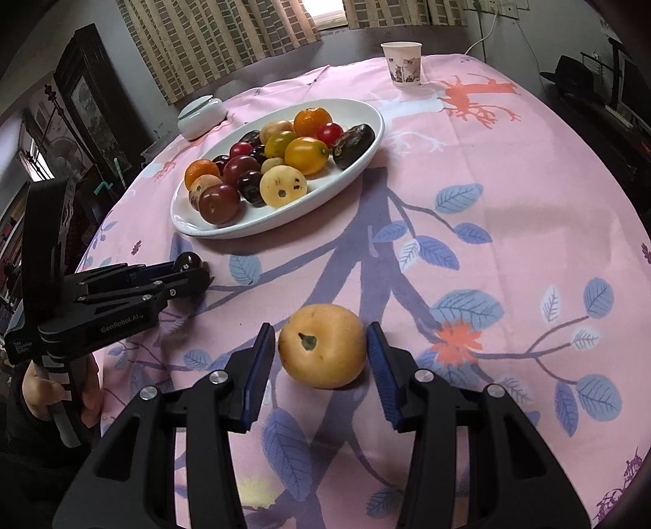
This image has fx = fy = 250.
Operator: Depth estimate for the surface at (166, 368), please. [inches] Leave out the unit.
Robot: 6.2
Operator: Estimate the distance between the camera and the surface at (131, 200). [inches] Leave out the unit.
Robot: 16.9
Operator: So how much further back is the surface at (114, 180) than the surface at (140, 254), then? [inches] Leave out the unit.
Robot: 40.4
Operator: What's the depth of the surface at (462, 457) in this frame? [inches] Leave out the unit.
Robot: 3.1
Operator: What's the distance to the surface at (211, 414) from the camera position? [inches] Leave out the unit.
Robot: 2.3
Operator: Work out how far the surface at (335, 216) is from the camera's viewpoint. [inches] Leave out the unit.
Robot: 7.8
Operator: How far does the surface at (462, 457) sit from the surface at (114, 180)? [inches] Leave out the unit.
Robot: 84.9
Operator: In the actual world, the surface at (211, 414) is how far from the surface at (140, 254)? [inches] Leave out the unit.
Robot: 12.3
